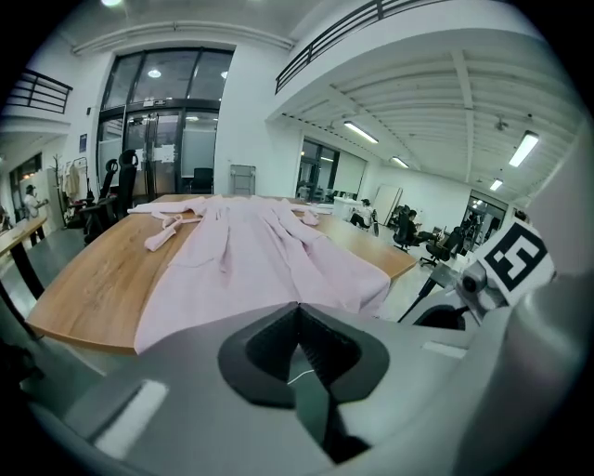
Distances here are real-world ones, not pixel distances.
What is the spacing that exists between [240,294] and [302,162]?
4.94m

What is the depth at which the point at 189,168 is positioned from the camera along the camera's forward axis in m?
2.96

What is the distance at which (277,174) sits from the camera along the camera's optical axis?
3896mm

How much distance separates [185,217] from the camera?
43.5 centimetres

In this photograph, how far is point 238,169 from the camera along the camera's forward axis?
3.28m

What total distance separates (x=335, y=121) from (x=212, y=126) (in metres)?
3.24

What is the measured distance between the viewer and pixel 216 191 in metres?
3.27

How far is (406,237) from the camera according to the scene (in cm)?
267.6

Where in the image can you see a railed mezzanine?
(343, 28)

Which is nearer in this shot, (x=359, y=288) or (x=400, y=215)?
(x=359, y=288)

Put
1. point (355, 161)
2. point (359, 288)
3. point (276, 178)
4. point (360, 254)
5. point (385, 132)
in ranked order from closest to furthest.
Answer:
point (359, 288), point (360, 254), point (385, 132), point (276, 178), point (355, 161)

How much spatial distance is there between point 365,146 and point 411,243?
12.973 feet

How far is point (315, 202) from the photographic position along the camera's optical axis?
514.5cm

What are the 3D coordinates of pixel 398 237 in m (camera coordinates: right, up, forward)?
(2.395, -0.051, 2.821)

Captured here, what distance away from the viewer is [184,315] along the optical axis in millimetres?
134

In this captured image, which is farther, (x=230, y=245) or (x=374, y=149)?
(x=374, y=149)

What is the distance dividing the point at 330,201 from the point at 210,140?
15.304 feet

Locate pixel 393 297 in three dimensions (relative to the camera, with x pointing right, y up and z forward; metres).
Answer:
(1.414, -0.895, 1.691)
